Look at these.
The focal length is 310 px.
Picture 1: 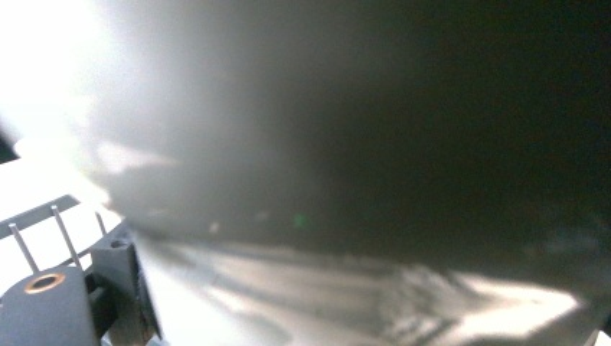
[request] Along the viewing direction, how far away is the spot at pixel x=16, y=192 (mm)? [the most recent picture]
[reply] 359
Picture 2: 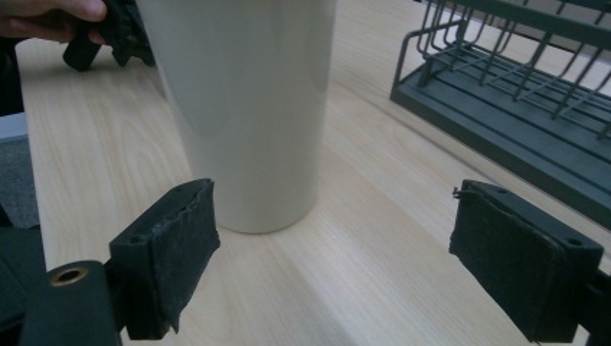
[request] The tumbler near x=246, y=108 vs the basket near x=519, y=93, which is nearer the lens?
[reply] tumbler
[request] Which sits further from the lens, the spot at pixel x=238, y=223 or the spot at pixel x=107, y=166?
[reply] spot at pixel x=107, y=166
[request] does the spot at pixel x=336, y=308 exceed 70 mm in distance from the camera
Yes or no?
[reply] yes
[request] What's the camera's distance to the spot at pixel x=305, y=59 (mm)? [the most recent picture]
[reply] 124
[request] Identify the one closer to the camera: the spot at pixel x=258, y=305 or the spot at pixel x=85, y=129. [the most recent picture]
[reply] spot at pixel x=258, y=305
